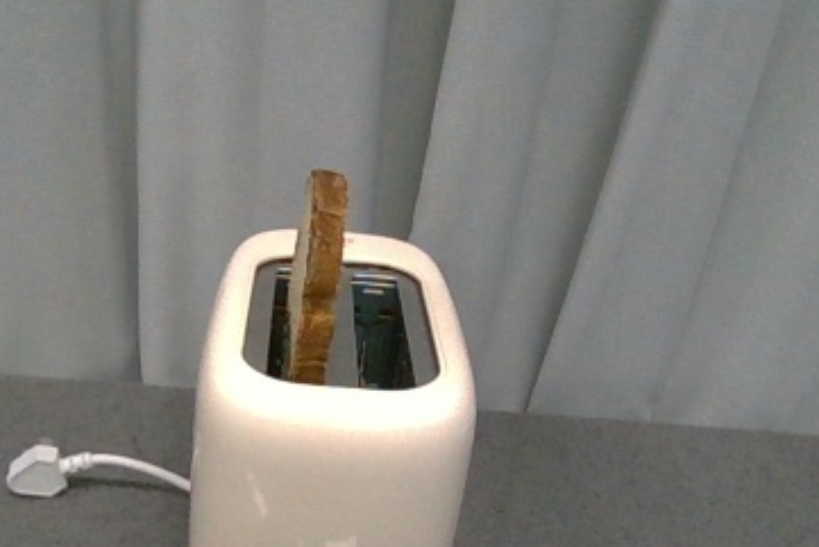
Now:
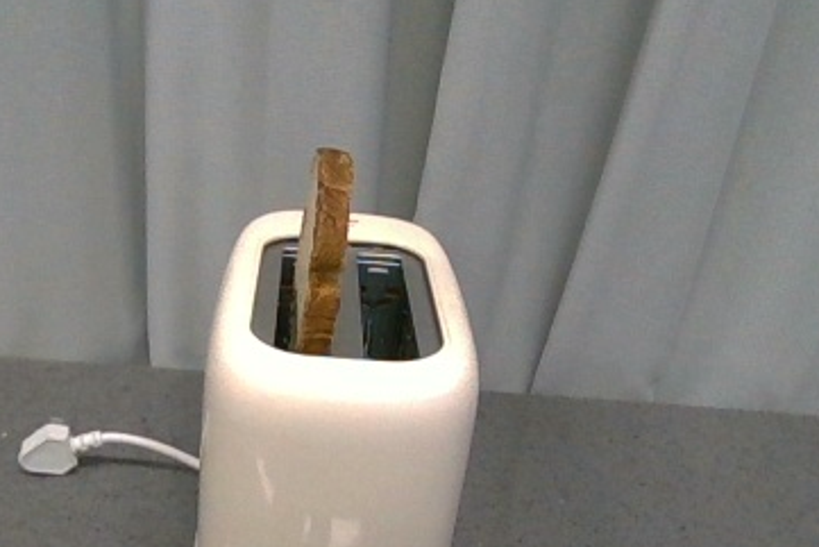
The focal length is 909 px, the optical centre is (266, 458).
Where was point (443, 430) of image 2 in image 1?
[439, 458]
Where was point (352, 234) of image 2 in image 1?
[347, 256]
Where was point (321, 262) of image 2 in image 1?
[314, 288]
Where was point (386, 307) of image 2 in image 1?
[381, 328]
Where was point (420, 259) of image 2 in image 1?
[416, 281]
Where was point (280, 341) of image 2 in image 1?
[273, 365]
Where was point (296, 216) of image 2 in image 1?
[289, 236]
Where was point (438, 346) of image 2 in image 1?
[435, 373]
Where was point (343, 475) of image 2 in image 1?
[337, 506]
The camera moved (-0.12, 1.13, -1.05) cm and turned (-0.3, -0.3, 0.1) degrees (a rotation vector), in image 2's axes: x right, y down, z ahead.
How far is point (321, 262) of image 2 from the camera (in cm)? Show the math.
Same point in image 1: (314, 288)
Lens distortion: small
With the camera's turn undone = (314, 288) rotated by (0.3, 0.3, -0.1) degrees = (319, 283)
Disparity in y = 283 - 262 = 21 px
Pixels from centre = 283 - 458 = -175 px
Depth = (focal length × move down - pixels from centre × move ahead) / disparity = (909 × 1.13 - (-175) × (-1.05)) / 21 = (1027.17 - 183.75) / 21 = 843.42 / 21 = 40.2 cm
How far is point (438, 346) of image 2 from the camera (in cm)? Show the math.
Same point in image 1: (435, 373)
Lens distortion: small
With the camera's turn undone = (435, 373) rotated by (0.3, 0.3, -0.1) degrees = (440, 368)
Disparity in y = 368 - 346 = 22 px
Pixels from centre = 368 - 458 = -90 px
Depth = (focal length × move down - pixels from centre × move ahead) / disparity = (909 × 1.13 - (-90) × (-1.05)) / 22 = (1027.17 - 94.5) / 22 = 932.67 / 22 = 42.4 cm
